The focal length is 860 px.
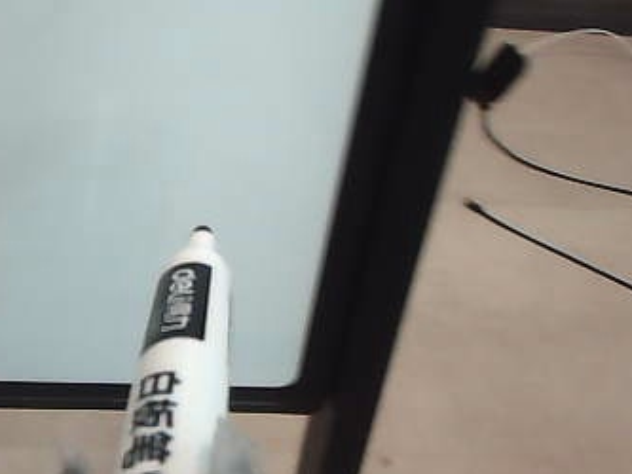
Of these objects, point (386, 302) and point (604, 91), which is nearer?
point (386, 302)

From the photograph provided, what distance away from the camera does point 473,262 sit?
1.648 meters

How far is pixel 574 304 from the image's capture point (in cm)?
159.9

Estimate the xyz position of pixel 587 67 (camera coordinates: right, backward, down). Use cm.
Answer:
(76.6, -250.6, -48.5)

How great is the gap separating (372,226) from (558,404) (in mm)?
1132

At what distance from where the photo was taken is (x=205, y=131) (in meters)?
0.314

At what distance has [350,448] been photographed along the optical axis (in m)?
0.417

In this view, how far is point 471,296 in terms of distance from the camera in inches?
61.50

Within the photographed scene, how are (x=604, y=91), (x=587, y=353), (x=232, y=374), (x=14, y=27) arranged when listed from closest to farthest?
(x=14, y=27)
(x=232, y=374)
(x=587, y=353)
(x=604, y=91)

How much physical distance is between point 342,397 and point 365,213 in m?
0.097

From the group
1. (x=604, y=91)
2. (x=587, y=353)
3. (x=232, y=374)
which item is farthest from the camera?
(x=604, y=91)

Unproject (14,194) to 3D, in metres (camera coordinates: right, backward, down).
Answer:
(-0.114, -0.317, -0.016)

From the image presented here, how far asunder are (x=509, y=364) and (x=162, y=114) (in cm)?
121.7

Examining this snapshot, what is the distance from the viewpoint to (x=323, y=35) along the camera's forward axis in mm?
296

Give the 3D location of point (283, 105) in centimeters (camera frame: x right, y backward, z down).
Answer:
(-1.2, -31.2, -4.8)

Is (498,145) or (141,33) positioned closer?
(141,33)

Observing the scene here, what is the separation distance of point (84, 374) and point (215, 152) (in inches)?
4.90

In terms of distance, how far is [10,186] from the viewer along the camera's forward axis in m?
0.315

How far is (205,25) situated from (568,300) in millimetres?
1415

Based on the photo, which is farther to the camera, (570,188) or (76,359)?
(570,188)

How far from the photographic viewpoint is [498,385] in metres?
1.398

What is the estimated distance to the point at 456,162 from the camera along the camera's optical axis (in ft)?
6.379

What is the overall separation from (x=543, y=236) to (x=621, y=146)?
51.7 cm
